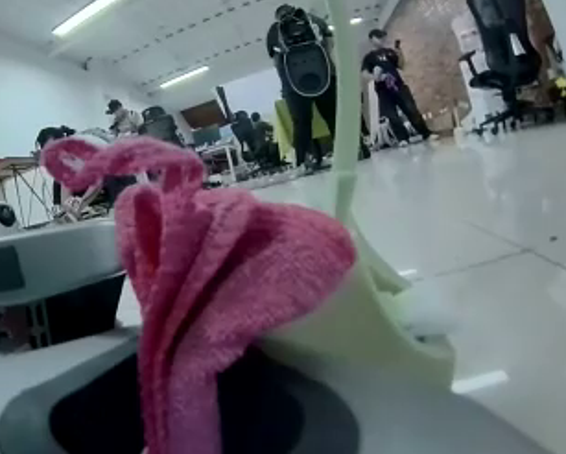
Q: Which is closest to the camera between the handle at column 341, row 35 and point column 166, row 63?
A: the handle at column 341, row 35
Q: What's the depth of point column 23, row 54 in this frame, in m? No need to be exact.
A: around 2.24 meters
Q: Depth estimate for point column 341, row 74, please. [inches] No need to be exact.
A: around 6 inches
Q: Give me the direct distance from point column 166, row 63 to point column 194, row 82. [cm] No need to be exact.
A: around 83 centimeters
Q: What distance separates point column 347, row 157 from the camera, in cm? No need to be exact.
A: around 16 centimeters
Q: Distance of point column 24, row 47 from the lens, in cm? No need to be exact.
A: around 225 centimeters
